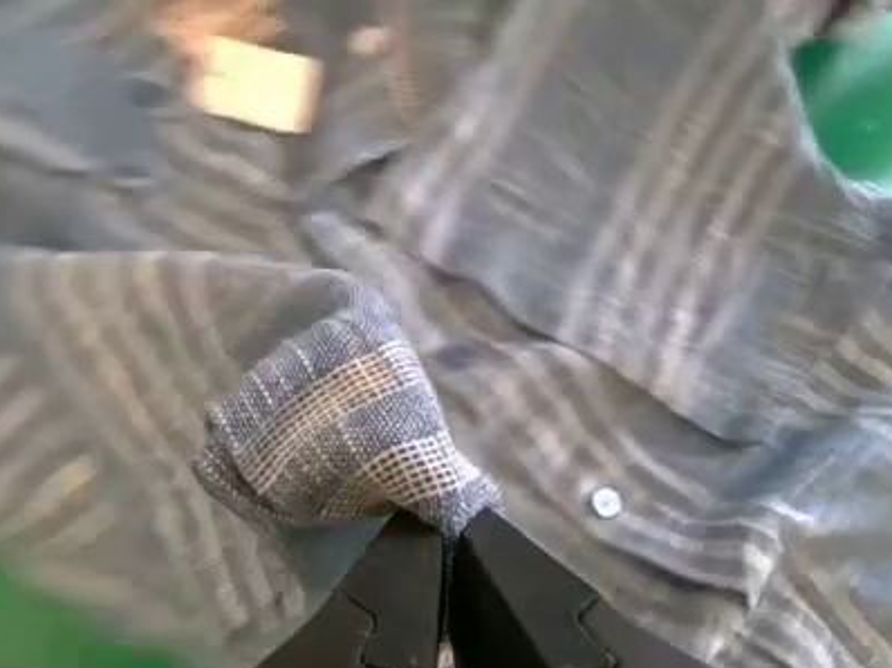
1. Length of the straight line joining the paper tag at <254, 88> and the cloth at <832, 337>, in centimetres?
29.9cm
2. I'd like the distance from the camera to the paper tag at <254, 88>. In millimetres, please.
319mm
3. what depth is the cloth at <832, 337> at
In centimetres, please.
35.1cm
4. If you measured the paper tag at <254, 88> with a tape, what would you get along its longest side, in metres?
0.054m
